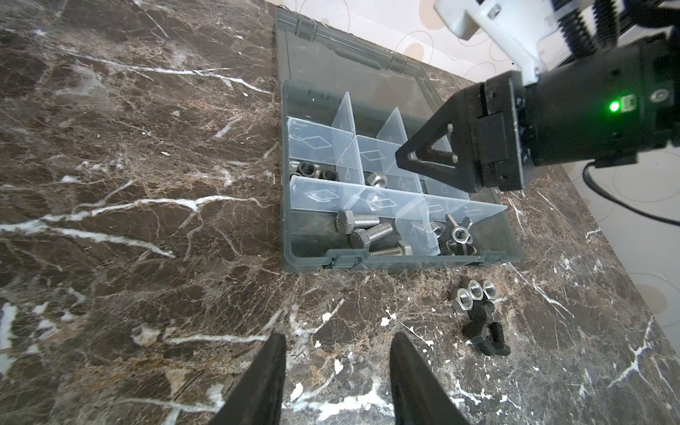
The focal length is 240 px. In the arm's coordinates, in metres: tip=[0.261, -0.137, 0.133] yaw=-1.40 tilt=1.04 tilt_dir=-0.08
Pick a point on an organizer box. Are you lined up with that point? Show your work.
Organizer box: at (312, 263)
Where the gripper would land, going straight down: (276, 355)
Gap right in the picture ≈ 0.014 m
Gap up in the picture ≈ 0.059 m
Picture right, in the arm's axes = (cos(yaw), sin(yaw)) = (cos(-1.40), sin(-1.40)) = (0.170, -0.985)
Picture up, in the arm's axes = (-sin(yaw), cos(yaw)) = (0.985, 0.170)
Move = gap right * picture right + gap up * picture up = 0.014 * (0.170, -0.985) + 0.059 * (0.985, 0.170) = (0.060, -0.004) m
Target = tip + move = (0.261, -0.137) + (0.060, -0.004) = (0.321, -0.141) m
Length of the move = sqrt(0.060^2 + (-0.004)^2) = 0.060 m
Lined up (within 0.02 m)? 0.060 >= 0.02, so no
